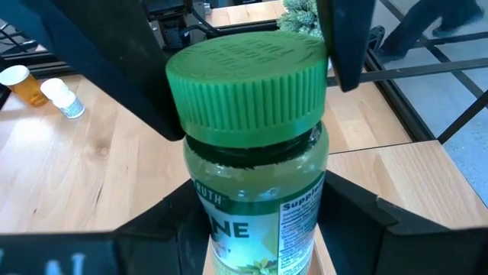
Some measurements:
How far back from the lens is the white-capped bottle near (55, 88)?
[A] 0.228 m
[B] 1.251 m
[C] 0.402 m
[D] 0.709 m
C
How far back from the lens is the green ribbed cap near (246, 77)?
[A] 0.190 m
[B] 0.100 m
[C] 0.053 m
C
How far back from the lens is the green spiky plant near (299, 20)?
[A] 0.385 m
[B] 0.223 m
A
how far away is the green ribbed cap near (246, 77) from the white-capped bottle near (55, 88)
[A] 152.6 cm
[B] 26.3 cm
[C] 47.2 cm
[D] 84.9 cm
C
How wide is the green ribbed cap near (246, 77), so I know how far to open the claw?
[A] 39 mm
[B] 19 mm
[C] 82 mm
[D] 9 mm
A
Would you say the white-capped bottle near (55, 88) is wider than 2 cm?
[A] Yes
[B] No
A
